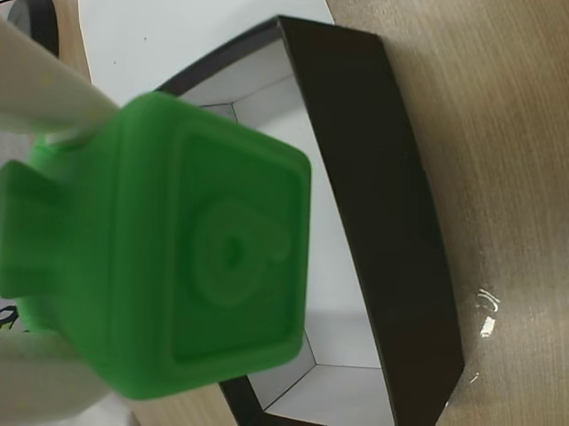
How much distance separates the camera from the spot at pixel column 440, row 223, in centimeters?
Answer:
around 24.9 centimeters
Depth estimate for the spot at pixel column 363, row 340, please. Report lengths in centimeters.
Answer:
around 31.6 centimeters
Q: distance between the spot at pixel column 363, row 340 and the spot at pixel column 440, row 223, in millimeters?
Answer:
around 126 millimeters
